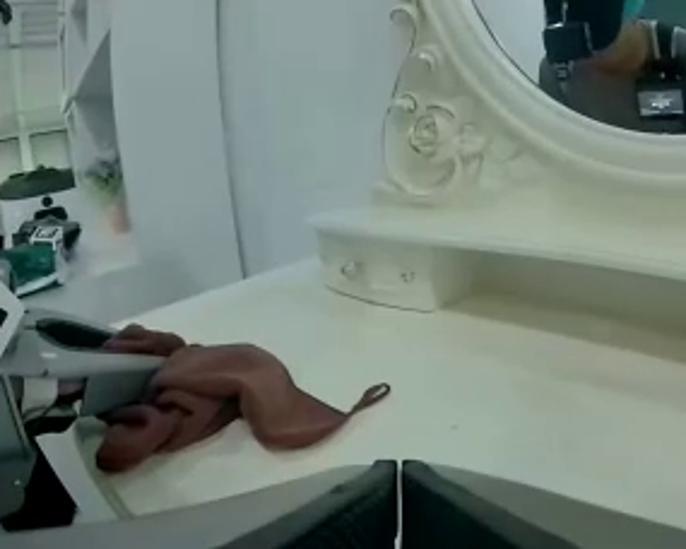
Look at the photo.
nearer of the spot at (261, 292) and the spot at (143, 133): the spot at (261, 292)
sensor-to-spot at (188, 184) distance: 0.820 m
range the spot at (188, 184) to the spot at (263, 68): 0.309 m
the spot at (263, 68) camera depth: 0.696 m
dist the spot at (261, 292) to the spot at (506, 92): 0.388 m
